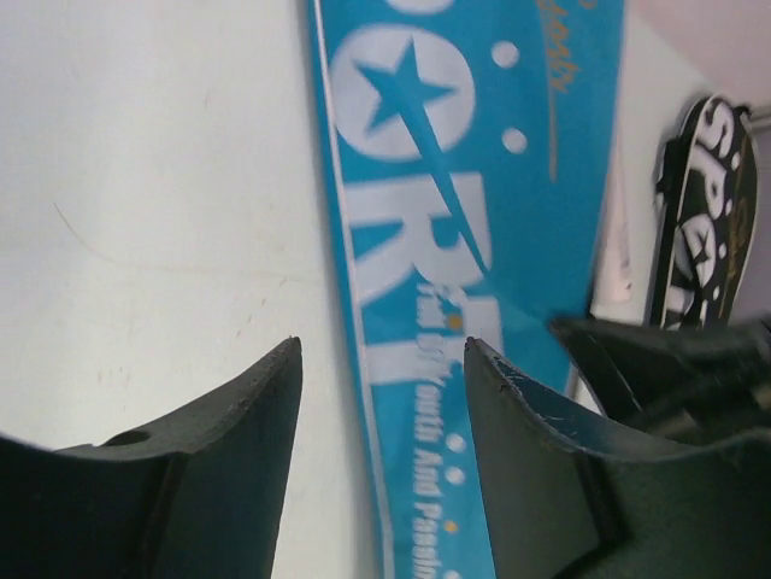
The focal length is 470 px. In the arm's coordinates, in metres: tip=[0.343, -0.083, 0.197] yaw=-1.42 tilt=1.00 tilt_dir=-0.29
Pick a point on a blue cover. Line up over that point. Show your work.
Blue cover: at (466, 109)
Going straight down, the gripper lands at: (225, 316)
Gap right in the picture ≈ 0.151 m
Gap up in the picture ≈ 0.146 m
Picture right, in the arm's axes = (cos(yaw), sin(yaw)) = (cos(-1.42), sin(-1.42)) = (0.150, -0.989)
Picture up, in the arm's axes = (-sin(yaw), cos(yaw)) = (0.989, 0.150)
Move = gap right * picture right + gap up * picture up = 0.151 * (0.150, -0.989) + 0.146 * (0.989, 0.150) = (0.167, -0.127) m
Goal = tip + move = (0.343, -0.083) + (0.167, -0.127) = (0.510, -0.210) m
Length of the move = sqrt(0.167^2 + (-0.127)^2) = 0.210 m
Lined up to begin with (within 0.02 m)? 0.210 >= 0.02, so no
